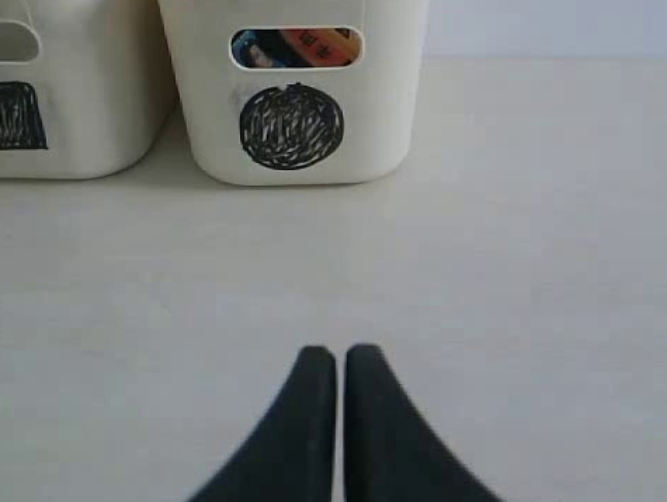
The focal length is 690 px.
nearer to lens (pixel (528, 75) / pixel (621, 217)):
Pixel (621, 217).
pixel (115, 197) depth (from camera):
48.0 cm.
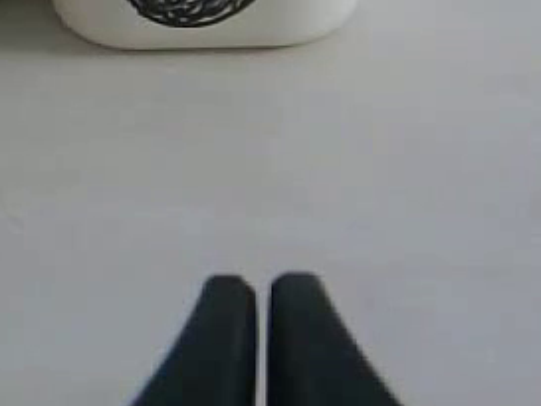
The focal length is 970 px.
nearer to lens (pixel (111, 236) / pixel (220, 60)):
Pixel (111, 236).
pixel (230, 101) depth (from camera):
45.1 cm.
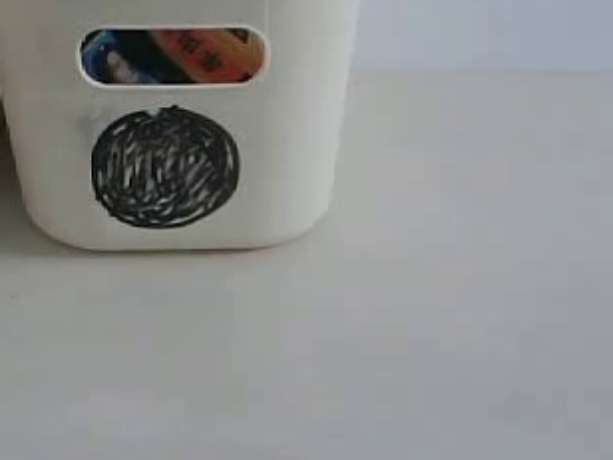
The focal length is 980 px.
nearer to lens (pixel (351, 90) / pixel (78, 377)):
Pixel (78, 377).
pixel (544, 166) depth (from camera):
57.7 cm.
